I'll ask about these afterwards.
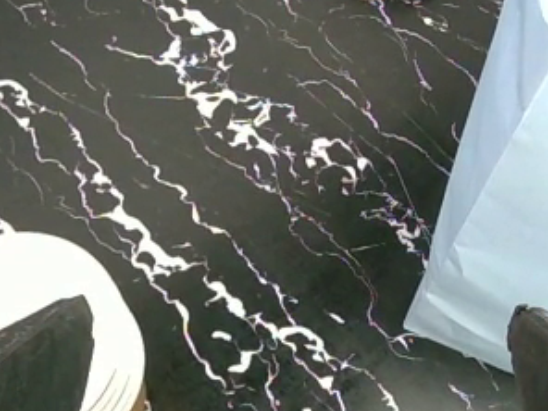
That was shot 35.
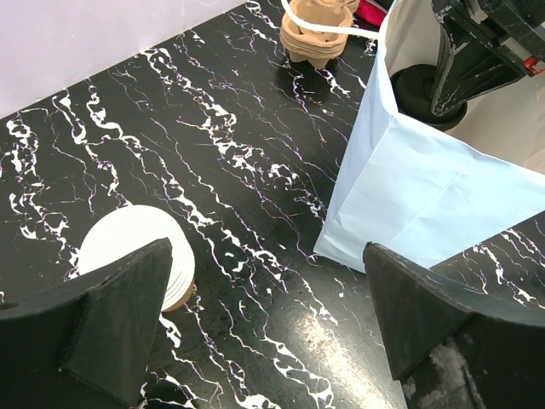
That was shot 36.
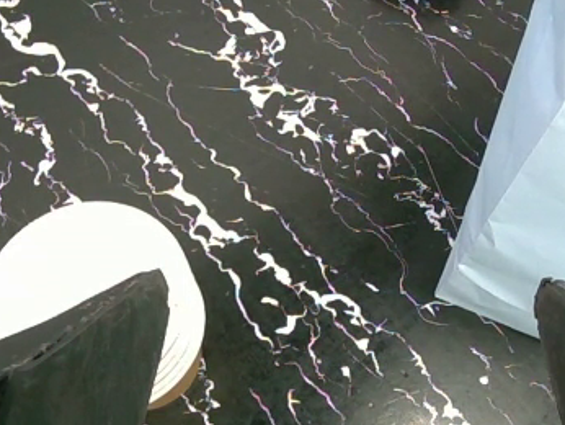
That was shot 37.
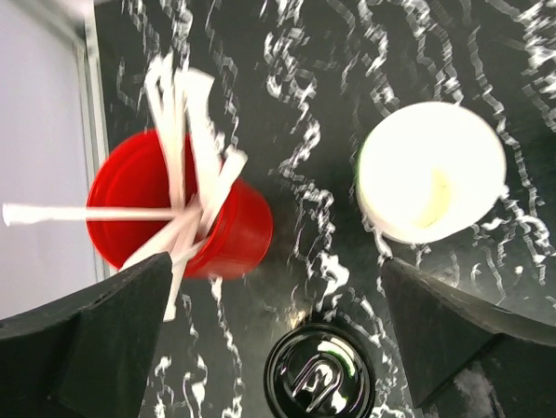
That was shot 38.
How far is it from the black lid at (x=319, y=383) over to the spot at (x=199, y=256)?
15.1 cm.
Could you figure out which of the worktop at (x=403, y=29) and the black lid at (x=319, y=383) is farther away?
The worktop.
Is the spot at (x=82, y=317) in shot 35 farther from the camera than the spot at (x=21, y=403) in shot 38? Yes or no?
Yes.
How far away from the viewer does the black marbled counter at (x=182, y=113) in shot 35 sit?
49.6 cm.
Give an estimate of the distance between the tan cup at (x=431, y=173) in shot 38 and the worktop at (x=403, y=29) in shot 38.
24.5 cm.
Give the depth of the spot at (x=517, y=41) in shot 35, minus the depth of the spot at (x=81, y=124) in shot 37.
-24.6 cm.
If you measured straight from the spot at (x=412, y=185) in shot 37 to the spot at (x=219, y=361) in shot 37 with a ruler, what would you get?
18.4 cm.
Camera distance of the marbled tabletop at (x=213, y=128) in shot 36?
50.5 cm.
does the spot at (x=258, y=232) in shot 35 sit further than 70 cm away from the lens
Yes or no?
No.
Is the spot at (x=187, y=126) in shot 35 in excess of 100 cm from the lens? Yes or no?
No.
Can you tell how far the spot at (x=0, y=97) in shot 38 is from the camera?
39.0 cm.
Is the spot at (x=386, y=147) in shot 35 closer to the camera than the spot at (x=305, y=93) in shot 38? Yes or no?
No.
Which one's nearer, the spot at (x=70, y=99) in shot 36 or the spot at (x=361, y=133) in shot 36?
The spot at (x=361, y=133) in shot 36.
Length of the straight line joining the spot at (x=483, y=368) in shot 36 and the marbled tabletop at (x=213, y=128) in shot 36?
48.3 cm.
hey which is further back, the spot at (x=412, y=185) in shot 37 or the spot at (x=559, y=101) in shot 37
The spot at (x=412, y=185) in shot 37.
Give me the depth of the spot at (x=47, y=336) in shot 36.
6.6 cm.
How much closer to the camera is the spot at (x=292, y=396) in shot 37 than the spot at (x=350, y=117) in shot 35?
9.2 cm.
